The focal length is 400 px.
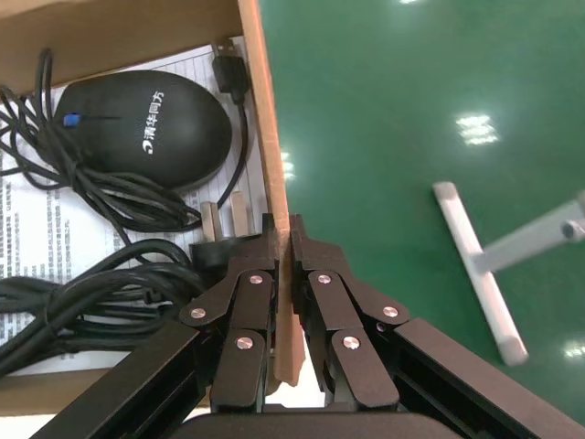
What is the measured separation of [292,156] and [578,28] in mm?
859

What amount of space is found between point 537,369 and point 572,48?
0.847m

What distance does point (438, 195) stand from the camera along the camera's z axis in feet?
3.266

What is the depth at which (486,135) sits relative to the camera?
3.483 feet

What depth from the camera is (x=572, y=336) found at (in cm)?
91.2

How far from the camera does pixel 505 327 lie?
2.952 ft

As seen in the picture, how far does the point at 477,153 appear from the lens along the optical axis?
104.7 centimetres

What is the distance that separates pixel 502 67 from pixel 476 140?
0.767ft

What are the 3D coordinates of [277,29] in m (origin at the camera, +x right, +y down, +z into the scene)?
(-0.044, -0.537, 1.131)

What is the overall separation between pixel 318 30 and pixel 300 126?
1.002 ft

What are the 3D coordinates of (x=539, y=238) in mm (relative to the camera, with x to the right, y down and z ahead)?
(444, 34, 750)

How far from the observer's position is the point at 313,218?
0.979 m

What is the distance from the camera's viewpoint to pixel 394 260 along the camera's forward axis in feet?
3.142

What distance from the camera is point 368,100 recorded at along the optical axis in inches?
42.61

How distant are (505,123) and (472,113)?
0.087m

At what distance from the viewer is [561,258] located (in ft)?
3.156

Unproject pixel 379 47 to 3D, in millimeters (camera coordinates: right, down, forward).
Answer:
(239, -477, 1126)

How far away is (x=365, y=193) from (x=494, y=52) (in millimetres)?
550
